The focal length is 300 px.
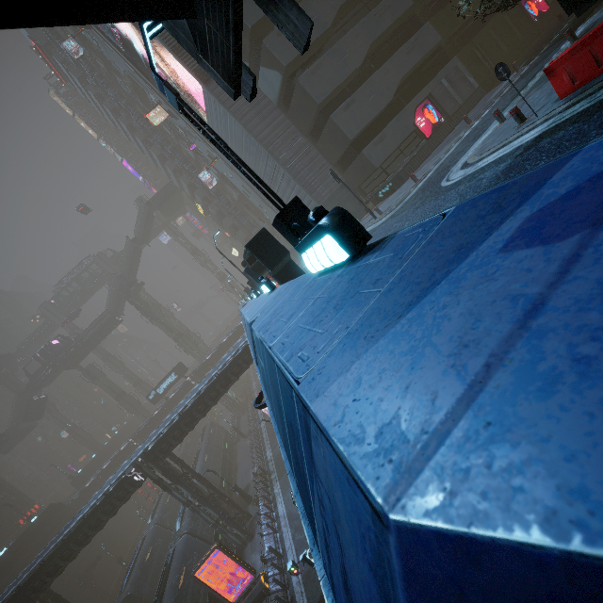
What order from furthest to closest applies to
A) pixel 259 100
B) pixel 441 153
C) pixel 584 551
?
pixel 259 100 → pixel 441 153 → pixel 584 551

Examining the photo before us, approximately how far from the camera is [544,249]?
0.73m

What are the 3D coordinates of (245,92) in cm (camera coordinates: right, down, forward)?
(-86, -320, 462)

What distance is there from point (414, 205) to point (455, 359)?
44.2 feet

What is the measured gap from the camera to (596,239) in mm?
619

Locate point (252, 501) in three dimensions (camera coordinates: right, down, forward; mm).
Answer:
(-4836, 19953, 30047)

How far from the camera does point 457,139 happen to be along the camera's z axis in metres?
16.8

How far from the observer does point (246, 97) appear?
4.69 meters

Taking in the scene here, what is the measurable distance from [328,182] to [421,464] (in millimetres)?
25031

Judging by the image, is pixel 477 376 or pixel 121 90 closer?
pixel 477 376

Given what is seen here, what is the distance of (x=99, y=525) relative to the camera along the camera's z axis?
23219 mm

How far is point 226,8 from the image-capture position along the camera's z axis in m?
3.34

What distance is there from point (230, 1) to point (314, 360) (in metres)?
4.00

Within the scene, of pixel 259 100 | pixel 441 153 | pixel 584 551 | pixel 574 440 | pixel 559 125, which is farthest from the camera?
pixel 259 100

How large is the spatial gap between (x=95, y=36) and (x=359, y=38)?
3309cm

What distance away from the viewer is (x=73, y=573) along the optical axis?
4009 centimetres

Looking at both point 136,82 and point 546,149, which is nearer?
point 546,149

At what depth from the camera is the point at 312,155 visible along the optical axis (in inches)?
919

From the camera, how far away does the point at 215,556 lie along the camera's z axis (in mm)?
24453

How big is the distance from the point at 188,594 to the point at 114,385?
48807 mm

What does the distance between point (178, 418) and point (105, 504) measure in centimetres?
815

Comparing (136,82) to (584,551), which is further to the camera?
(136,82)

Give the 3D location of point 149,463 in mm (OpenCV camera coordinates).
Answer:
(-12049, 12796, 23875)
